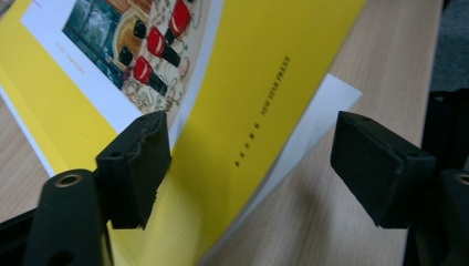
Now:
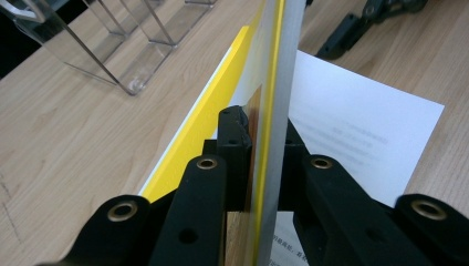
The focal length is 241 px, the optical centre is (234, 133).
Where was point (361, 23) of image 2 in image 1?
moved
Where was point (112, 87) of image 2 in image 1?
out of view
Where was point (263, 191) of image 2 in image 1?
moved
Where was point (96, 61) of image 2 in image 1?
out of view
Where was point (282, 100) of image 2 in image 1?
moved
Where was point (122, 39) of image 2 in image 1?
out of view
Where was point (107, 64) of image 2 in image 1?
out of view
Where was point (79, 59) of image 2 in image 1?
out of view
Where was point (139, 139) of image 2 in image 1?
out of view
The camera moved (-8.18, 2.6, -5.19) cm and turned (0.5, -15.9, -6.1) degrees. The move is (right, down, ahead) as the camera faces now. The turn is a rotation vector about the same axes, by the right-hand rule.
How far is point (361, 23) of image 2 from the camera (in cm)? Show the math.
Match in image 1: it moved, so can't triangulate
Depth ≈ 17.9 cm
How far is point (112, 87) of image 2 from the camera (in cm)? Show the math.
Match in image 1: out of view, so can't triangulate
Depth ≈ 29.5 cm
